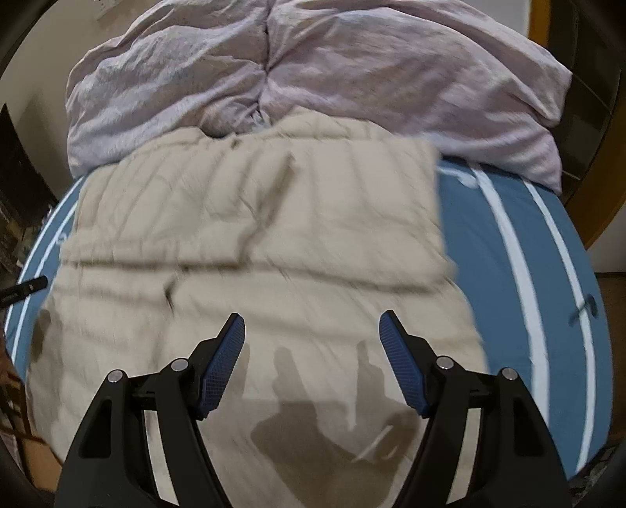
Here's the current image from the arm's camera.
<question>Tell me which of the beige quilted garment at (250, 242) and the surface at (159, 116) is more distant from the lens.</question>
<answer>The surface at (159, 116)</answer>
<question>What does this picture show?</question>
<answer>A two-fingered gripper is held over a partly folded beige quilted garment on a striped surface, with crumpled bedding behind it.</answer>
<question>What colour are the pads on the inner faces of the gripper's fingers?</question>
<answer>Dark blue</answer>
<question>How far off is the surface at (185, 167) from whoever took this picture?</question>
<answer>23.6 cm</answer>
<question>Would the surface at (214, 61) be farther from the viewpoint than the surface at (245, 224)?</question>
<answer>Yes</answer>
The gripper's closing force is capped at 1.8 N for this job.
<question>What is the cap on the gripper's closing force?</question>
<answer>The closing force is capped at 1.8 N.</answer>
